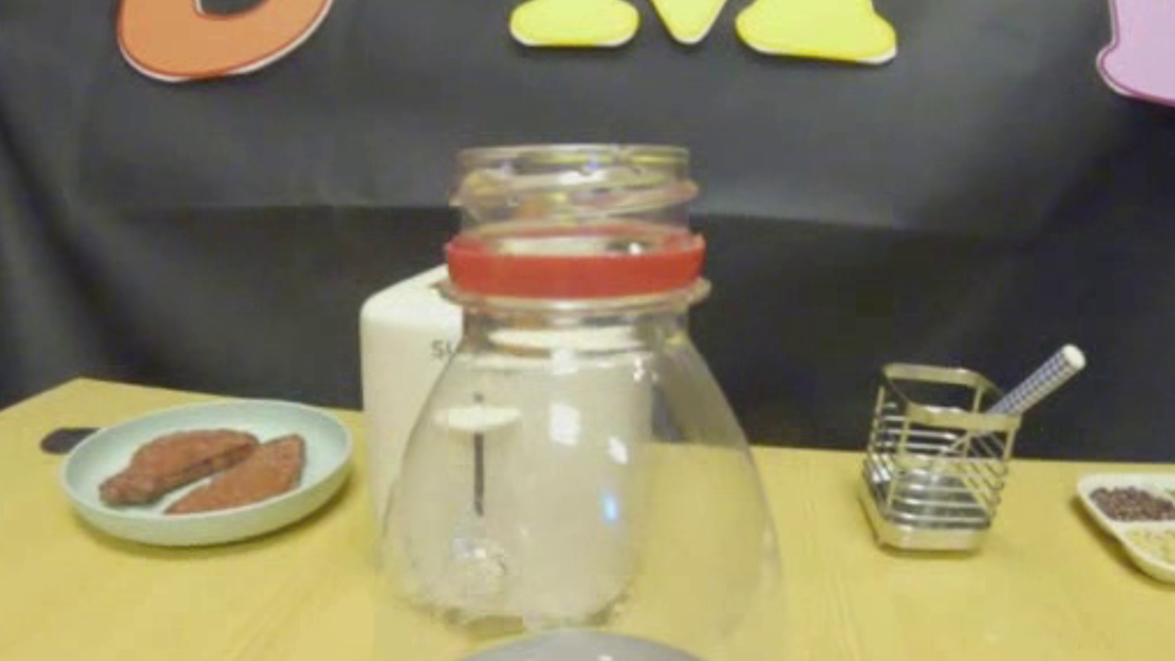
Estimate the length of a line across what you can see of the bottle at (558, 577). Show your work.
Actual size: about 5.5 cm
Edges: (382, 577), (778, 577)
Size in pixels = 778 - 382 = 396 px
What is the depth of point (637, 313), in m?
0.090
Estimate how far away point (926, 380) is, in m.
0.439
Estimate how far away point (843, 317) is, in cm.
60.0
